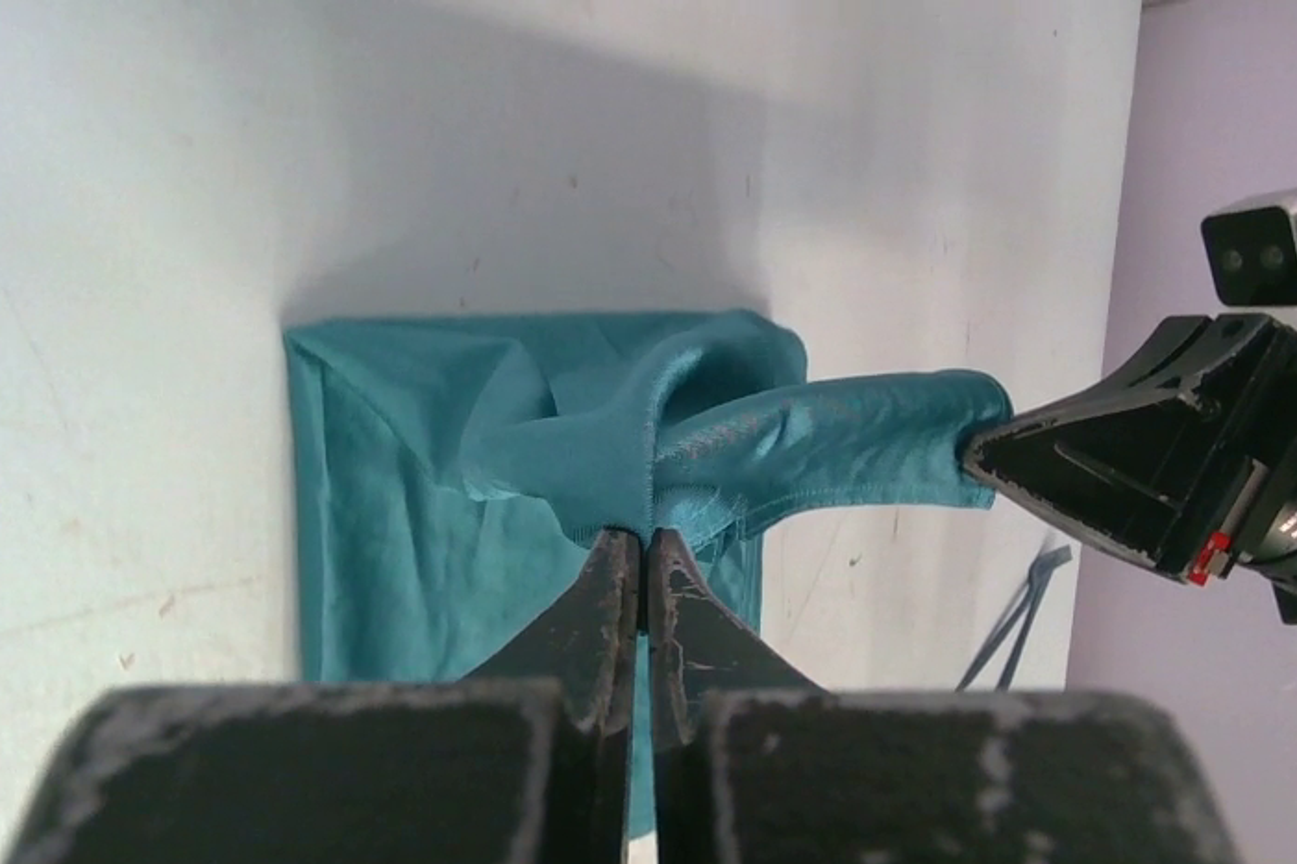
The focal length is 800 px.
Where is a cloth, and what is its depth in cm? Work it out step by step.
Position in the image: (432, 581)
Endpoints: (299, 502), (979, 485)
Size in the image = sqrt((979 - 299)^2 + (502 - 485)^2) = 680 px
True size: about 24.8 cm
Distance from the camera = focal length * true size / size in the image = 800 * 24.8 / 680 = 29.2 cm
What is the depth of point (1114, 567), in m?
0.764
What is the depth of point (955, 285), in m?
0.532
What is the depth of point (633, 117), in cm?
34.3
